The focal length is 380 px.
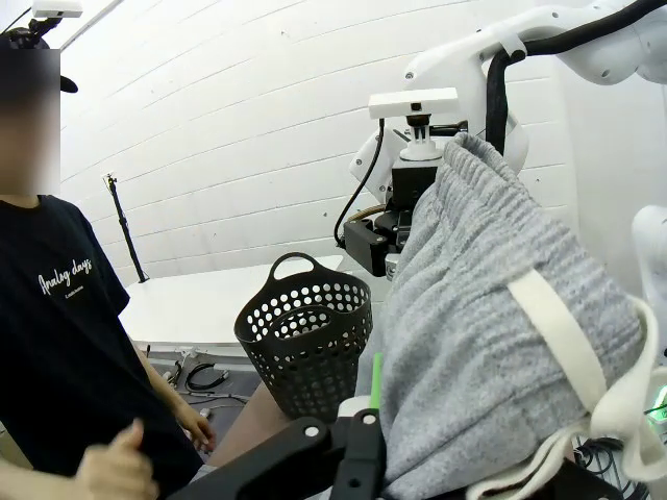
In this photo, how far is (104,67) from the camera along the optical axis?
1767mm

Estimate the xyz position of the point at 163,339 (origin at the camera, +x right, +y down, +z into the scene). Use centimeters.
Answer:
(-50.6, 24.9, 102.8)

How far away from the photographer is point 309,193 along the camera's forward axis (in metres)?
1.753

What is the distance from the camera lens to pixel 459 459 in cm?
7.1

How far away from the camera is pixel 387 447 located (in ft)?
0.298

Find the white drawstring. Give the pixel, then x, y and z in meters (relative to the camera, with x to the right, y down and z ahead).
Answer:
(559, 334), at (0.048, 0.017, 0.070)

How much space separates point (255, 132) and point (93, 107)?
117.5 centimetres

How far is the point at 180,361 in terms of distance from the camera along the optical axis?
2.306m

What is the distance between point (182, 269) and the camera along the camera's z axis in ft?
6.870

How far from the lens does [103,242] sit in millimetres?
2237

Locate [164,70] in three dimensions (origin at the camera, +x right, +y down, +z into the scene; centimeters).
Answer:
(-90.6, -99.5, 171.5)

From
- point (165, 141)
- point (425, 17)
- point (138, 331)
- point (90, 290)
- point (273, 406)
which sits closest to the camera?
point (90, 290)

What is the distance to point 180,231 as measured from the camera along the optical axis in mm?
2004

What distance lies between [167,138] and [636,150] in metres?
2.313

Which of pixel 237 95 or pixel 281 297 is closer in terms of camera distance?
pixel 281 297

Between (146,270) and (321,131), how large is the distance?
4.610ft

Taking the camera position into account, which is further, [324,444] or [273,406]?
[273,406]

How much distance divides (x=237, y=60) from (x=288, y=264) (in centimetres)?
104.9
